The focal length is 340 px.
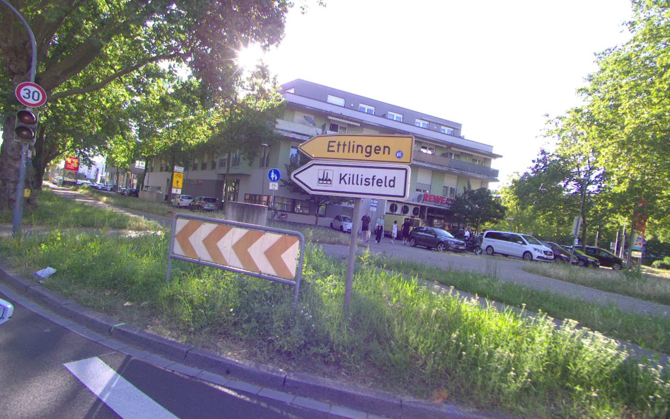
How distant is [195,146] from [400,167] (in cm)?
3016

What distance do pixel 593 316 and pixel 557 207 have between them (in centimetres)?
2525

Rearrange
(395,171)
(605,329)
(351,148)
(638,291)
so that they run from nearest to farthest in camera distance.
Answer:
(395,171)
(605,329)
(638,291)
(351,148)

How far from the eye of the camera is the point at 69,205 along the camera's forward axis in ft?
61.0

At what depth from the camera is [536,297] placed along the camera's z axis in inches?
310

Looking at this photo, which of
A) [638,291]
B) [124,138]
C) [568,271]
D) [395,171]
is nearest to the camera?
[395,171]

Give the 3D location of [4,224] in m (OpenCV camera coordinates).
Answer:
(-10.52, 0.18, 10.91)

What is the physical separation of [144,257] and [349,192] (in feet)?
14.5

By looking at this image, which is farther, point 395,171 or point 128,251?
point 128,251

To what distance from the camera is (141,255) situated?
6.30m

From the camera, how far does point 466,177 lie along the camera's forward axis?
1659 inches

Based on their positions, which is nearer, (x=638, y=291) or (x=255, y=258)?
(x=255, y=258)

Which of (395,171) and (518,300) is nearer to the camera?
(395,171)

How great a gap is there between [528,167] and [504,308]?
27.6 meters

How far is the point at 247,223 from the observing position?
32.3ft

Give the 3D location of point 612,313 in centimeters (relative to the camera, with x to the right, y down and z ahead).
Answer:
(540, 177, 673)

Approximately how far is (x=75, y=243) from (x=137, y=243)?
1.58 meters

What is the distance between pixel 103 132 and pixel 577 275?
2316 cm

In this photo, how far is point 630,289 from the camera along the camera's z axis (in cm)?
1221

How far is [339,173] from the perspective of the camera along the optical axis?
4234 mm

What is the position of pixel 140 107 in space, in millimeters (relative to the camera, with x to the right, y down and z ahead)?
(-11410, -6246, 20014)

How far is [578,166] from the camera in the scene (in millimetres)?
29777

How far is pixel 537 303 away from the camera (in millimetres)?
7306
